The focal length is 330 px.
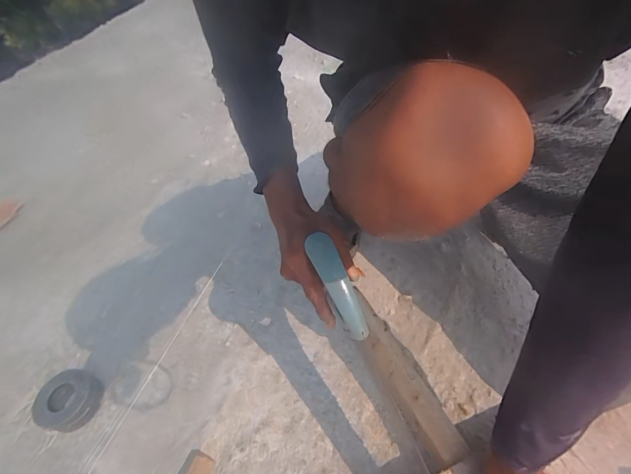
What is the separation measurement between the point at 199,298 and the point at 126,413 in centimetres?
21.8

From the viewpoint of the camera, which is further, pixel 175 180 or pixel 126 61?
pixel 126 61

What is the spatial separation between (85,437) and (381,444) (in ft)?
1.55

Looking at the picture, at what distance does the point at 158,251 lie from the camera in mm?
749

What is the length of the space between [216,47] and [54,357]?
2.114ft

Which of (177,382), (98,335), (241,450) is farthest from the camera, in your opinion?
(98,335)

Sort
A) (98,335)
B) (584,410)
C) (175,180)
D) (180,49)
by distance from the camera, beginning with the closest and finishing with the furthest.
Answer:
(584,410) → (98,335) → (175,180) → (180,49)

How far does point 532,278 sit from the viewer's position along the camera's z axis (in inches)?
17.61

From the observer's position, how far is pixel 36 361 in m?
0.63

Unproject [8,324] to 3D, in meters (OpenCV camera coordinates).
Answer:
(-0.617, 0.177, 0.660)

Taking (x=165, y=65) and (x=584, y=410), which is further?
(x=165, y=65)

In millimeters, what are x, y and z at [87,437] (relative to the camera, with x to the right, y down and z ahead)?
(-367, 323, 529)

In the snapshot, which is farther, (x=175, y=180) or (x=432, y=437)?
(x=175, y=180)

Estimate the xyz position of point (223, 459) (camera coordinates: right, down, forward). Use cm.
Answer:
(-13.6, 32.8, 48.5)

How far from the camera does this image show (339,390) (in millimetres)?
534

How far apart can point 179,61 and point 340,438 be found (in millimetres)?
1350

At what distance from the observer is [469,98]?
18.8 cm

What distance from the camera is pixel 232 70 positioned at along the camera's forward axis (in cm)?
43.1

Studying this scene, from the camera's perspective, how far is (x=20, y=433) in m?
0.54

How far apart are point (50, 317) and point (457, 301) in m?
0.81

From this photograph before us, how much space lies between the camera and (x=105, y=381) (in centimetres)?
56.9

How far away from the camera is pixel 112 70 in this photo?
1039 mm

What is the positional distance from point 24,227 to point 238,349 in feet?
2.51
